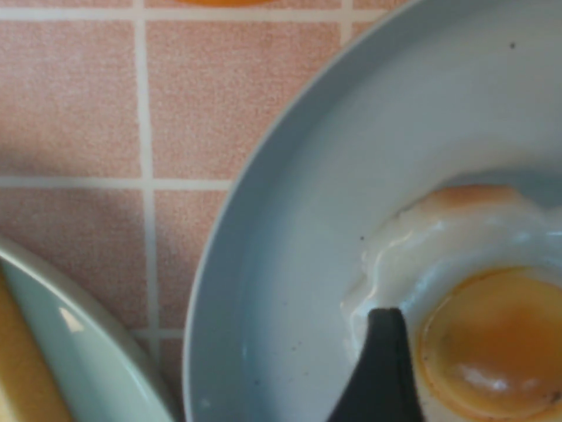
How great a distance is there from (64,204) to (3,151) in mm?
19

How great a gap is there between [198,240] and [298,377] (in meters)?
0.045

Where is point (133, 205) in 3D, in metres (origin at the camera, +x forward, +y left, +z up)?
(0.139, 0.037, 0.001)

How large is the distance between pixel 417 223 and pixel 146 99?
2.84 inches

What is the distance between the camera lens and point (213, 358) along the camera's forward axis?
5.05 inches

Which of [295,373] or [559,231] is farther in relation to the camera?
[295,373]

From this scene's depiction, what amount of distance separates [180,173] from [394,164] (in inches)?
2.11

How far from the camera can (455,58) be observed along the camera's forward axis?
120 mm

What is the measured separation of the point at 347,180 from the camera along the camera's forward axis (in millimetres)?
128

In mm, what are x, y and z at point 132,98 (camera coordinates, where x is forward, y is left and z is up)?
(134, 36, 27)

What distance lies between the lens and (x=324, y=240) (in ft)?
0.432

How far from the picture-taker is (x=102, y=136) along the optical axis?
0.447 feet

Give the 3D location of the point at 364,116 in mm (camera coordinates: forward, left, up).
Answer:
(124, -20, 22)

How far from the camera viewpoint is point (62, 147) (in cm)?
13.8

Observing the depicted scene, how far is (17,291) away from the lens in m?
0.141

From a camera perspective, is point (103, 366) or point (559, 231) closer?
point (559, 231)

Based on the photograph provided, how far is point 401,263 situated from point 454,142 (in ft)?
0.105

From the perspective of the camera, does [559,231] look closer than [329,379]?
Yes

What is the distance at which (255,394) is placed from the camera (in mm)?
138

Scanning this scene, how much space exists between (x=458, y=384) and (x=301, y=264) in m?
0.047

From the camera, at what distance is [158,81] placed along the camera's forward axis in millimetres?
132
